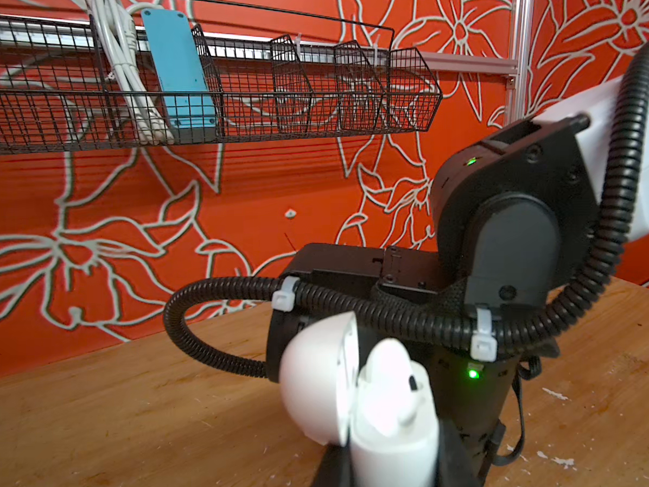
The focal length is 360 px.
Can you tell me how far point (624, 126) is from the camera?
0.362 feet

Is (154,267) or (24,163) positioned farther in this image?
(154,267)

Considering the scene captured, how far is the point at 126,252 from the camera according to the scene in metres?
0.610

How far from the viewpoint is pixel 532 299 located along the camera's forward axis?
0.131 m

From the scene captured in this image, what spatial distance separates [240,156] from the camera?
2.092 ft

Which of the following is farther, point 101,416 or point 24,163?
point 24,163

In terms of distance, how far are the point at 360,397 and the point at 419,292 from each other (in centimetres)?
8.3

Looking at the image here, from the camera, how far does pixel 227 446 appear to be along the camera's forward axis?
1.308 feet

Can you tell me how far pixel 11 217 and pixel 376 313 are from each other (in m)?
0.579

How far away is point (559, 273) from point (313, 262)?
0.111 metres

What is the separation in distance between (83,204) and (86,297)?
0.421 ft

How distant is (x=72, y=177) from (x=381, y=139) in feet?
1.625

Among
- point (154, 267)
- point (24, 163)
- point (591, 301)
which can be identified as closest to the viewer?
point (591, 301)

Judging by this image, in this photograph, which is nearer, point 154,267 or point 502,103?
point 154,267

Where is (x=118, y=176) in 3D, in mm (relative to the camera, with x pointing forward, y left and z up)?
(581, 284, 91)

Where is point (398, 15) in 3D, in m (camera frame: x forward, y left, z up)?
(0.666, -0.142, 0.403)

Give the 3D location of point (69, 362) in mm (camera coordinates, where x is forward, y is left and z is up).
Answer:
(573, 336, -150)

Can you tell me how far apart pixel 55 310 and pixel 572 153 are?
67.2 cm

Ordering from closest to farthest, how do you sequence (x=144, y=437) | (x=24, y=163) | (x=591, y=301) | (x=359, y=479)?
(x=359, y=479) < (x=591, y=301) < (x=144, y=437) < (x=24, y=163)

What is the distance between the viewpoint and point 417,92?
687 mm

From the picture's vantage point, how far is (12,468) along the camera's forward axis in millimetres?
416

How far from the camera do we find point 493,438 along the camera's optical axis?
0.191 metres

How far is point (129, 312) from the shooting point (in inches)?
24.94
